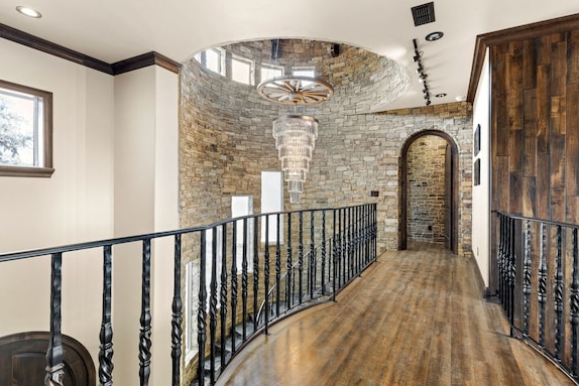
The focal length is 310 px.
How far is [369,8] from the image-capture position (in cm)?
247

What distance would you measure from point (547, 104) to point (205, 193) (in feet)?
17.1

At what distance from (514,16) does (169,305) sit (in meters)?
4.38

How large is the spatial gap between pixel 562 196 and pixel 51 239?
4.95 metres

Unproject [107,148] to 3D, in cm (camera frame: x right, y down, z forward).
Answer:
(-210, -52, 364)

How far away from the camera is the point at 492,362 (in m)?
1.97

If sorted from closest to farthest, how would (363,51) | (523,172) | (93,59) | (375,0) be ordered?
1. (375,0)
2. (523,172)
3. (93,59)
4. (363,51)

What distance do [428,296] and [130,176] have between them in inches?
138

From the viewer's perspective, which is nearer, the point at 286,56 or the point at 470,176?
the point at 470,176

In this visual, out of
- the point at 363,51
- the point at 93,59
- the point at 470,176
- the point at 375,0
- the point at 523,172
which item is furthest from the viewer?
the point at 363,51

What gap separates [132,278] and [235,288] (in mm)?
2023

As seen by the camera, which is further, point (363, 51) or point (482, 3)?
point (363, 51)

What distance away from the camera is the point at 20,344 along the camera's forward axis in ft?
10.1

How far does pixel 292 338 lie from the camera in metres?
2.33

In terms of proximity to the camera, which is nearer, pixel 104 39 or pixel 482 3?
pixel 482 3

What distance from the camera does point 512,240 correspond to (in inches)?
90.2

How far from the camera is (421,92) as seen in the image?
4.67m

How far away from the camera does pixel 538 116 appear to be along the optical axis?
2.77 m

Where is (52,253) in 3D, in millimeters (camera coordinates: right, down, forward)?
(-780, 199, 1056)

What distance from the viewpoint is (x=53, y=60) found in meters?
3.28

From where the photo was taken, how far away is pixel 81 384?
3.63 m

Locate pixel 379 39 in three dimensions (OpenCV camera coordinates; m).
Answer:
(0.90, -1.52, 3.00)

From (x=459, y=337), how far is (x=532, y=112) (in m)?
2.15
